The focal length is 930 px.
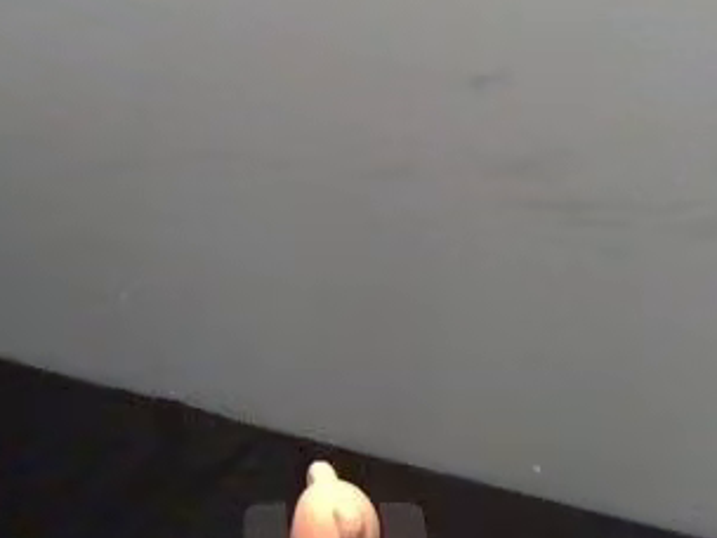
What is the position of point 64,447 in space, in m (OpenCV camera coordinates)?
(-0.187, 0.113, 0.583)

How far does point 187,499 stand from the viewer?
20.38 inches

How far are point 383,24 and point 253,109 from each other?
0.10 metres

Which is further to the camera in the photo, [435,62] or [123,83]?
[123,83]

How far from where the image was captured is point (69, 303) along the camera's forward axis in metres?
0.65

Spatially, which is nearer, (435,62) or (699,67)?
(699,67)

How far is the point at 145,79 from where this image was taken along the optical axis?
1.760 feet

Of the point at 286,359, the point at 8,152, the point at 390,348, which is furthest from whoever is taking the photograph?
the point at 8,152

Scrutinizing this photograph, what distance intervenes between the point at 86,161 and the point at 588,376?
0.34 meters

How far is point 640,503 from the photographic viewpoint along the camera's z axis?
476 mm

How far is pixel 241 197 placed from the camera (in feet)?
1.75

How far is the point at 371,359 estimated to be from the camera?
0.53 m

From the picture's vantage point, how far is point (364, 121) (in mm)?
472

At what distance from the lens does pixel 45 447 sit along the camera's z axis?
1.920ft

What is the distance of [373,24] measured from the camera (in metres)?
0.45

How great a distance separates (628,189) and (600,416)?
119 mm

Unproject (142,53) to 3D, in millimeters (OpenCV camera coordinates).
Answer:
(-126, -126, 530)

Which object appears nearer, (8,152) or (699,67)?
(699,67)

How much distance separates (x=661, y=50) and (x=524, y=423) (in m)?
0.20

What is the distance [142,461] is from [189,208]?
156 mm

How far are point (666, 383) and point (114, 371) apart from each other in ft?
1.25

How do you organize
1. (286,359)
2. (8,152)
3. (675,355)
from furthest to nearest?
(8,152) > (286,359) > (675,355)

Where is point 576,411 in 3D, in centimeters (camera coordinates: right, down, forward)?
(10.8, 7.1, 47.4)
